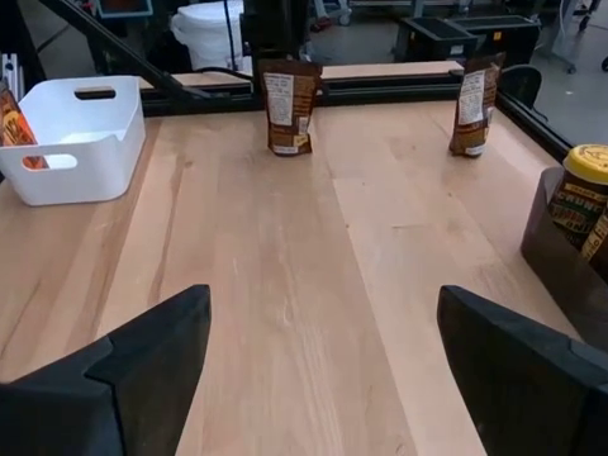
- If a radar at the camera scanned the scene, which of the yellow-lidded jar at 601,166 or the packet at 290,76 would give the longer echo delay?
- The packet
- Starting at the packet at 290,76 and applying the offset to the yellow-lidded jar twice, on which side of the yellow-lidded jar do you land, left or right?
- Right
- If x were measured rightward from the left edge, which of the yellow-lidded jar and the image centre would have the higher x, the object or the centre?
- The object
- If the yellow-lidded jar and the packet at 290,76 were lined up directly in front of the lens without changing how far each is from it, which would stay fully visible, the packet at 290,76 or the yellow-lidded jar?
- The yellow-lidded jar
- In image coordinates where y increases downward, which object has the smaller y value: the packet at 290,76 or the yellow-lidded jar?
- The packet
